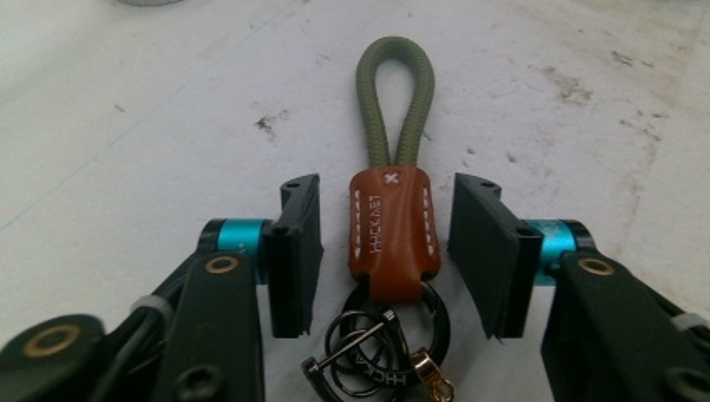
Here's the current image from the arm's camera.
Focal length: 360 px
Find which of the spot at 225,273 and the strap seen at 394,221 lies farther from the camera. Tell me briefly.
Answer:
The strap seen at 394,221, I'd say.
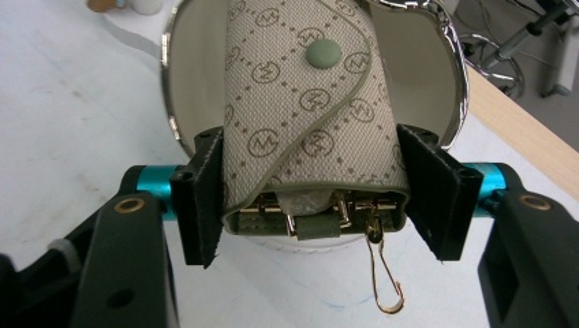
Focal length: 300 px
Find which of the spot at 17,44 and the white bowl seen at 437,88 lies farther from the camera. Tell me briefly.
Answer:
The spot at 17,44, I'd say.
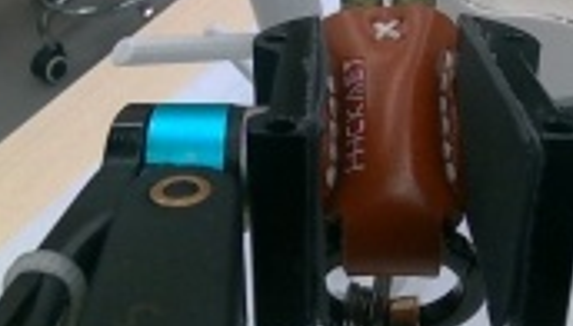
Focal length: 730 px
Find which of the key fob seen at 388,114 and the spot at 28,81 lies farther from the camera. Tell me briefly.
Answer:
The spot at 28,81, I'd say.
